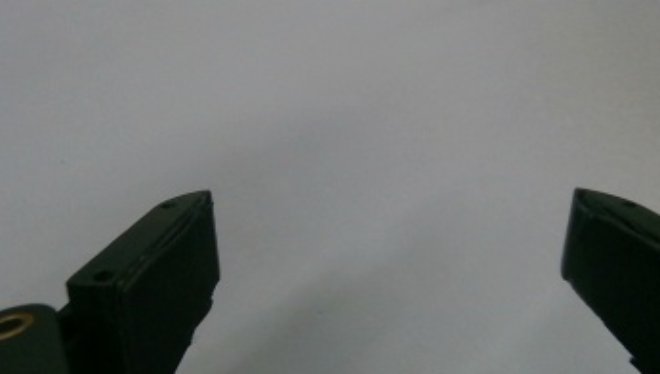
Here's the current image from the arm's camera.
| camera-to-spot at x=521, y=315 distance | 13.9 centimetres. |
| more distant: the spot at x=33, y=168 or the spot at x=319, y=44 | The spot at x=319, y=44. |
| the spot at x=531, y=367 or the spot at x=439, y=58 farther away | The spot at x=439, y=58. |
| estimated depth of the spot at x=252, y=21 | 23.5 centimetres. |
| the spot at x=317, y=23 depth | 23.6 centimetres. |
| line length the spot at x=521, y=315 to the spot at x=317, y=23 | 18.3 centimetres. |
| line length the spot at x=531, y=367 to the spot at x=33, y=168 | 19.9 centimetres. |
